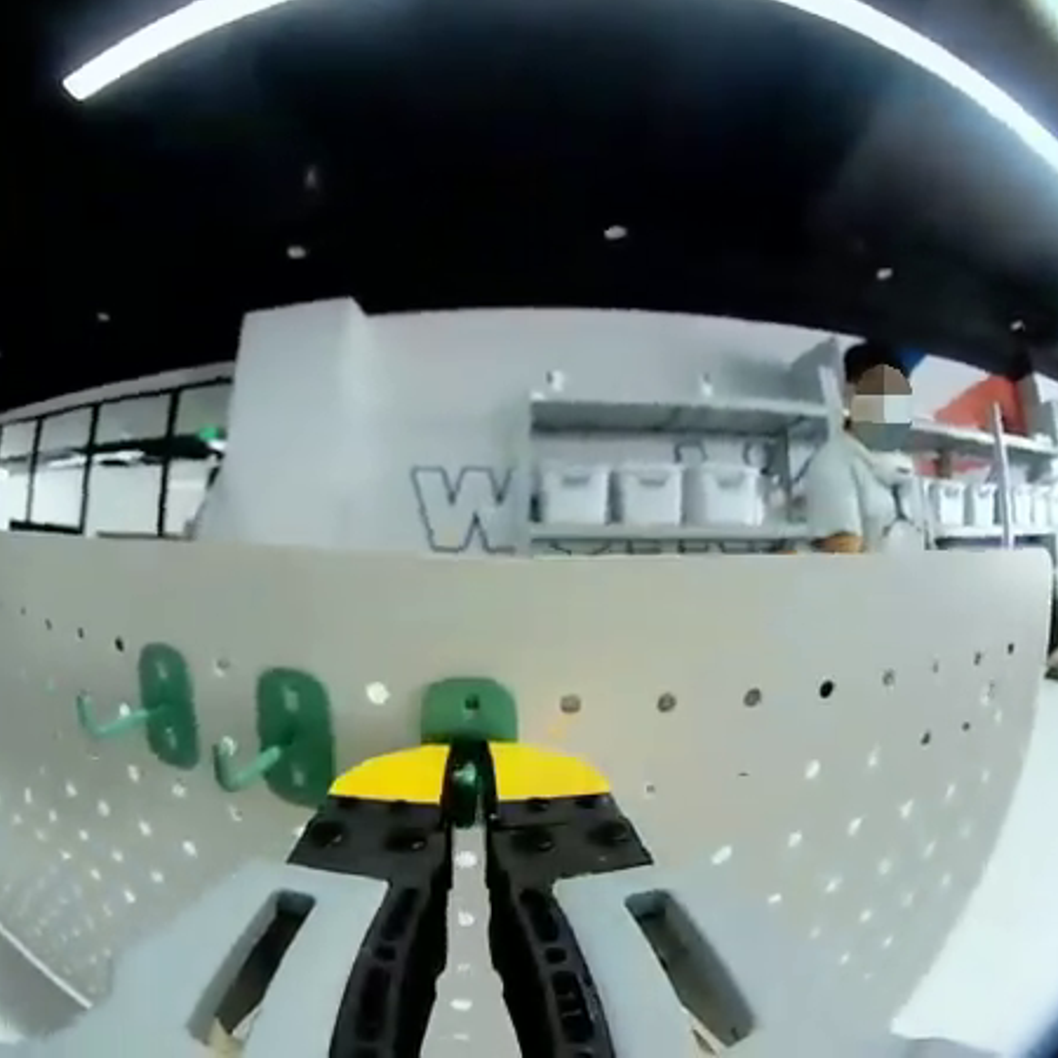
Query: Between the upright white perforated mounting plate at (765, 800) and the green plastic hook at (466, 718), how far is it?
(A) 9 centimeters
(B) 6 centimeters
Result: A
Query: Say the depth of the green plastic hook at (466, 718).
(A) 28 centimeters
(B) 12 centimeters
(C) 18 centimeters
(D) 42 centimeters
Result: B
